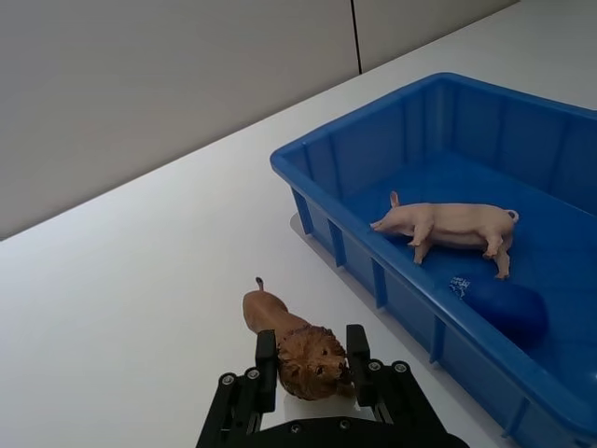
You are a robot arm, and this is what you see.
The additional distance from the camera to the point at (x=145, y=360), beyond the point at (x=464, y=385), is 6.0 centimetres.
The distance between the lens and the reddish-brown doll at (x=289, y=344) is 16.6 centimetres.
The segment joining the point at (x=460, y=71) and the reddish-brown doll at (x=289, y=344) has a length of 44.9 centimetres.
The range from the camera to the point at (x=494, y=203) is 28.1 centimetres.
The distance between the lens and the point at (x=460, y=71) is 47.4 centimetres.
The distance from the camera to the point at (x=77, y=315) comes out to 28.9 centimetres.
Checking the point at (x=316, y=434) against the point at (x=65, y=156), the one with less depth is the point at (x=316, y=434).
